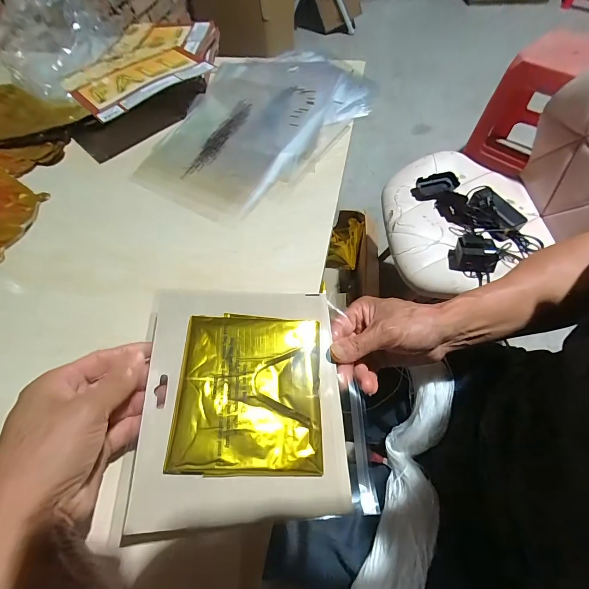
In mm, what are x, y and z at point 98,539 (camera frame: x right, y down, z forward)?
(-146, 183, 246)

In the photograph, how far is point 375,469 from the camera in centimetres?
41.3

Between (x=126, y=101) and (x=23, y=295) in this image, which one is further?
(x=126, y=101)

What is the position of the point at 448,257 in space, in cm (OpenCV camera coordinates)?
(35.7, -8.5, 76.1)

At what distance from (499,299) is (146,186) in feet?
1.495

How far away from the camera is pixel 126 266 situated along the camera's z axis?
382 millimetres

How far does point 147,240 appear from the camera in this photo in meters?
0.402

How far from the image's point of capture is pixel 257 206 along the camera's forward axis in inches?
16.47

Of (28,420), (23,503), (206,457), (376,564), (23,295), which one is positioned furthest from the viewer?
(23,295)

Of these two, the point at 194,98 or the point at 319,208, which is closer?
the point at 319,208

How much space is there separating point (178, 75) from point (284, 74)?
0.592ft

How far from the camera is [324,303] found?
339 mm

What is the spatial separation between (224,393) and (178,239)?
213 mm

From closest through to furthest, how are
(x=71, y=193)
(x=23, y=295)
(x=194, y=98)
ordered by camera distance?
(x=23, y=295)
(x=71, y=193)
(x=194, y=98)

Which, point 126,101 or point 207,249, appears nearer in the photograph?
point 207,249

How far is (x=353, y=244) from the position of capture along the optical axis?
1.333 m

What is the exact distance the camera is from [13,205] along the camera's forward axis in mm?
442

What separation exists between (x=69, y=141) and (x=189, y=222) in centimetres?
29.7

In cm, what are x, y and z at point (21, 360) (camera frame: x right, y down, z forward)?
(-28.1, 6.8, 33.9)

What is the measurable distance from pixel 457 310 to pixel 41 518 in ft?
1.168

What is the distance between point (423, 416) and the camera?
40.0cm

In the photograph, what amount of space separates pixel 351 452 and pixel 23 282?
1.331 ft

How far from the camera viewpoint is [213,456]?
251 mm
